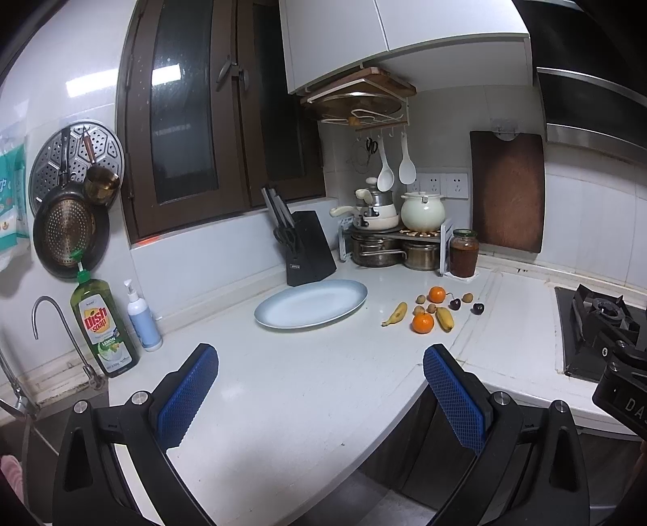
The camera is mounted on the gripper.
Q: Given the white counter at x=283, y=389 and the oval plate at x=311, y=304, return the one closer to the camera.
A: The white counter
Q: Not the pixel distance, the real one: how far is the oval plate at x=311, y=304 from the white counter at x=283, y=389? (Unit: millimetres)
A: 305 mm
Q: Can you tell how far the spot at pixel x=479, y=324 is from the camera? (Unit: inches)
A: 18.9 in
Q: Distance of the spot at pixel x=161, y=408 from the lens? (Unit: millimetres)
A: 60 mm
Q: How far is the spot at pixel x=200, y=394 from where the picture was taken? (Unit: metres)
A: 0.085 m
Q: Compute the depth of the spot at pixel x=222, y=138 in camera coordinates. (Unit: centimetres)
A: 62.2 cm
